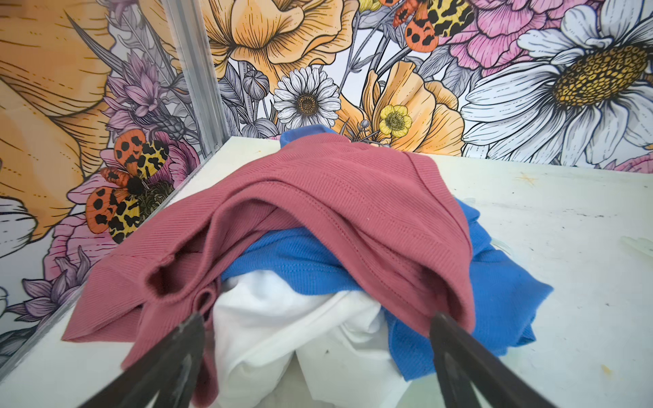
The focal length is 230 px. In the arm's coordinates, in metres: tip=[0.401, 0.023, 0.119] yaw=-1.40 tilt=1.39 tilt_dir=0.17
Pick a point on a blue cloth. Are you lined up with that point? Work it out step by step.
Blue cloth: pixel (495, 282)
Where the gripper would land, going straight down: (315, 384)
Error right in the image ≈ 0.127 m
Error up in the image ≈ 0.049 m
Image right, in the arm's axes = (cos(yaw), sin(yaw)) = (cos(-1.40), sin(-1.40)) = (0.170, -0.985)
Image up, in the arm's axes = (-sin(yaw), cos(yaw)) = (0.985, 0.170)
Move = error right × image right + error up × image up = 0.127 × (0.170, -0.985) + 0.049 × (0.985, 0.170) = (0.070, -0.117) m
Target = tip + move = (0.401, 0.023) + (0.070, -0.117) = (0.471, -0.094) m
Length of the move = √(0.070² + (-0.117)²) = 0.136 m
Lined up (within 0.02 m)? 0.136 ≥ 0.02, so no
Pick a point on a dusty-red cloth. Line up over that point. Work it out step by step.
Dusty-red cloth: pixel (353, 197)
Where the gripper would land, going straight down: (315, 384)
Error right in the image ≈ 0.022 m
Error up in the image ≈ 0.066 m
Image right, in the arm's axes = (cos(yaw), sin(yaw)) = (cos(-1.40), sin(-1.40)) = (0.170, -0.985)
Image up, in the arm's axes = (-sin(yaw), cos(yaw)) = (0.985, 0.170)
Move = error right × image right + error up × image up = 0.022 × (0.170, -0.985) + 0.066 × (0.985, 0.170) = (0.069, -0.010) m
Target = tip + move = (0.401, 0.023) + (0.069, -0.010) = (0.470, 0.013) m
Length of the move = √(0.069² + (-0.010)²) = 0.070 m
Lined up before moving (within 0.02 m)? 0.070 ≥ 0.02, so no
